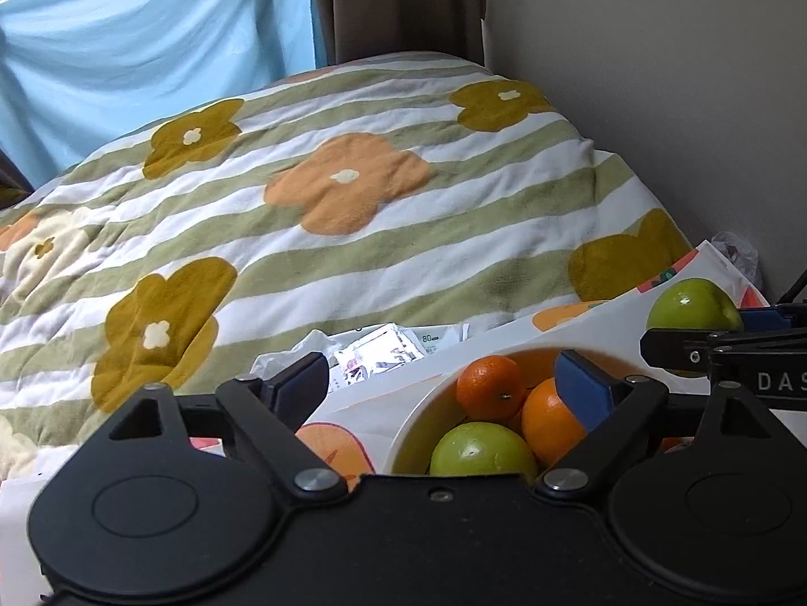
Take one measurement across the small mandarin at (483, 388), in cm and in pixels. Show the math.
True size ≈ 3.9 cm
Edges: (456, 385), (527, 393)
Size in the image = sqrt((527 - 456)^2 + (393 - 385)^2) = 71 px
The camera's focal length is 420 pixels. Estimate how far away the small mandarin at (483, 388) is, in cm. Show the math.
Distance from the camera = focal length * true size / size in the image = 420 * 3.9 / 71 = 23.1 cm
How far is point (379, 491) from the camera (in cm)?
6.0
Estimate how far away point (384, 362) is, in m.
0.424
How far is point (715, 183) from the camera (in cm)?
71.3
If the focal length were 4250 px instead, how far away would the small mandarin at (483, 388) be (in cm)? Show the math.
Distance from the camera = focal length * true size / size in the image = 4250 * 3.9 / 71 = 233.5 cm
